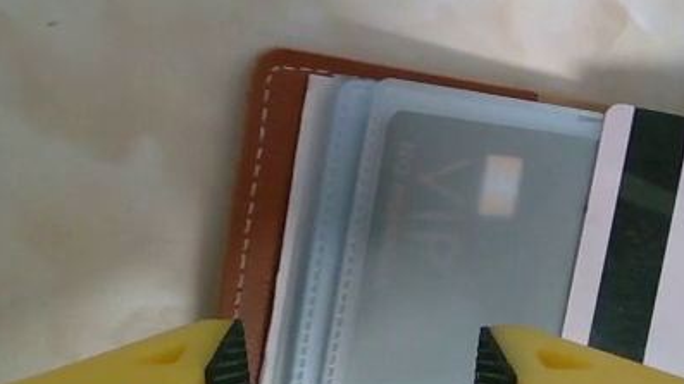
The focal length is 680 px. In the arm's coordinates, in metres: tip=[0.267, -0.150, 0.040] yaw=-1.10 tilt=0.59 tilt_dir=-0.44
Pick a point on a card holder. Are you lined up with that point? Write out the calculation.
Card holder: at (267, 207)
Spot straight below the gripper: (295, 296)
Gap right in the image ≈ -0.004 m
Gap up in the image ≈ 0.016 m
Image right, in the arm's axes = (cos(yaw), sin(yaw)) = (cos(-1.10), sin(-1.10)) = (0.454, -0.891)
Image up, in the arm's axes = (-sin(yaw), cos(yaw)) = (0.891, 0.454)
Move = gap right × image right + gap up × image up = -0.004 × (0.454, -0.891) + 0.016 × (0.891, 0.454) = (0.012, 0.011) m
Goal = tip + move = (0.267, -0.150) + (0.012, 0.011) = (0.279, -0.139) m
Distance to move = √(0.012² + 0.011²) = 0.016 m
Lined up (within 0.02 m)? 0.016 < 0.02, so yes
